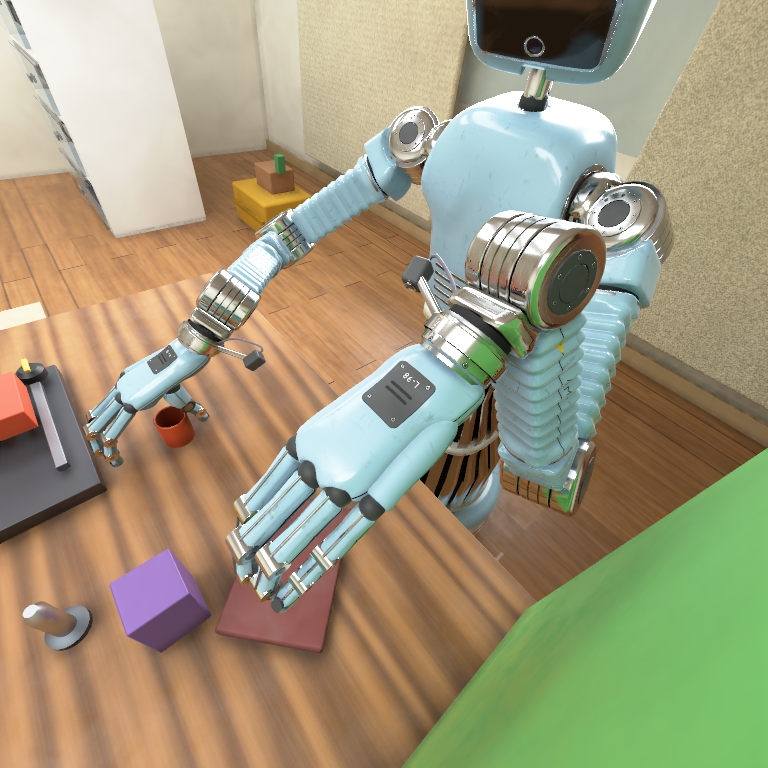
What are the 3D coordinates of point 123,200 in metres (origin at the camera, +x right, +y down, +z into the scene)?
(-1.648, -1.161, 2.364)

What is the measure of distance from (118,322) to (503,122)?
2.723 ft

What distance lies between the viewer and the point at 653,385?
6.460 ft

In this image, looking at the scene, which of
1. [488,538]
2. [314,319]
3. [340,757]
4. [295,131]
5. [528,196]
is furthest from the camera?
[295,131]

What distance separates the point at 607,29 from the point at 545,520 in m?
1.39

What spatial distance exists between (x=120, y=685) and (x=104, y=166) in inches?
109.19

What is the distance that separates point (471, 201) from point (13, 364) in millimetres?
877

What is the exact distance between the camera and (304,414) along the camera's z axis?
27.17 inches

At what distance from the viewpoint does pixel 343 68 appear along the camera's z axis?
8.432 ft

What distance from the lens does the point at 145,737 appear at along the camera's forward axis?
0.39 meters

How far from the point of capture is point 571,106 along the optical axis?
0.50 meters

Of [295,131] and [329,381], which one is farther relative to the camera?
[295,131]

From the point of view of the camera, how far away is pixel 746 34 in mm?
1216

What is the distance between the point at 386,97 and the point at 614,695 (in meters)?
2.99

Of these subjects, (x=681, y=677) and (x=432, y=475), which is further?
(x=432, y=475)

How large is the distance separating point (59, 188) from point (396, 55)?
2703 millimetres

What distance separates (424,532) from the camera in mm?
560

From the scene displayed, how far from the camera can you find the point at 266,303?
213.4cm

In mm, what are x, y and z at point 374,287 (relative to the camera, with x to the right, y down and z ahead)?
(-60, -609, 2357)

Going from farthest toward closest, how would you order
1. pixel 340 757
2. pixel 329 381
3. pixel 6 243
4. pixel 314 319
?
pixel 6 243 → pixel 314 319 → pixel 329 381 → pixel 340 757

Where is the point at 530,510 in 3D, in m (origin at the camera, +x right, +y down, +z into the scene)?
(0.552, 0.477, 1.409)

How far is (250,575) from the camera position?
0.26 m

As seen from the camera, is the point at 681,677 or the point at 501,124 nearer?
the point at 681,677
